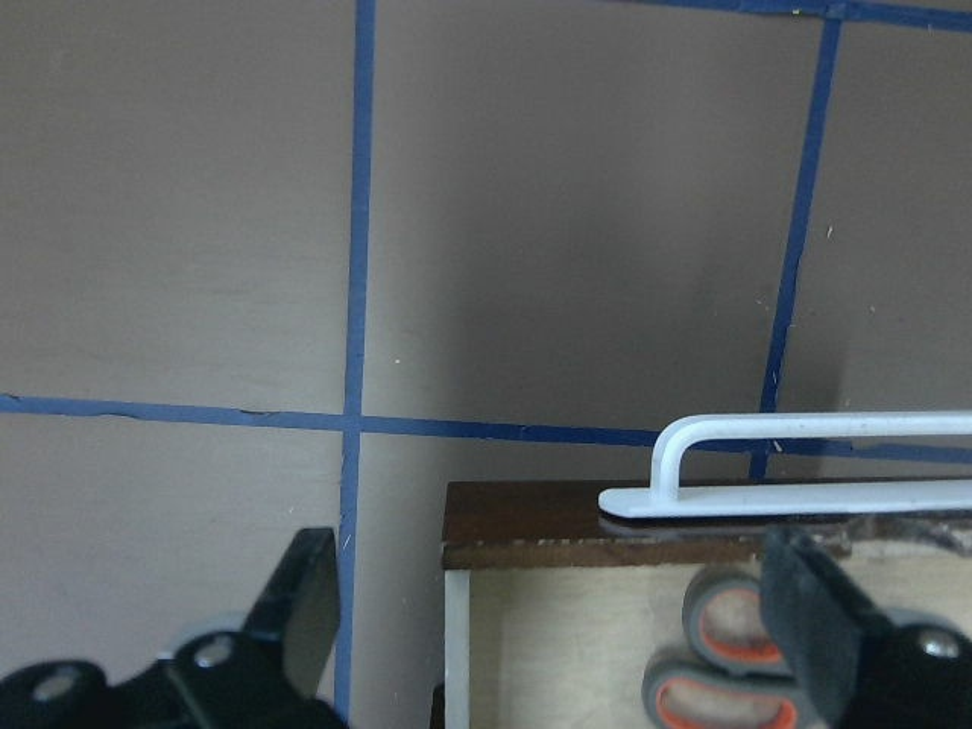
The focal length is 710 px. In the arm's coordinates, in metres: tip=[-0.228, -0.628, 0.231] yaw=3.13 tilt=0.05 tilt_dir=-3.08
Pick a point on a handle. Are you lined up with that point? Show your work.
Handle: pixel (805, 426)
Where the gripper would land: (505, 342)
Offset right in the picture ≈ 0.107 m
Offset up in the picture ≈ -0.009 m
Picture right, in the arm's axes = (cos(yaw), sin(yaw)) = (cos(3.13), sin(3.13)) = (-1.000, 0.012)
Picture up, in the arm's axes = (-sin(yaw), cos(yaw)) = (-0.012, -1.000)
Move = offset right × picture right + offset up × picture up = 0.107 × (-1.000, 0.012) + (-0.009) × (-0.012, -1.000) = (-0.107, 0.010) m
Goal = tip + move = (-0.228, -0.628) + (-0.107, 0.010) = (-0.335, -0.618) m
Distance to move = √((-0.107)² + 0.010²) = 0.107 m
Lined up (within 0.02 m)? 0.107 ≥ 0.02, so no
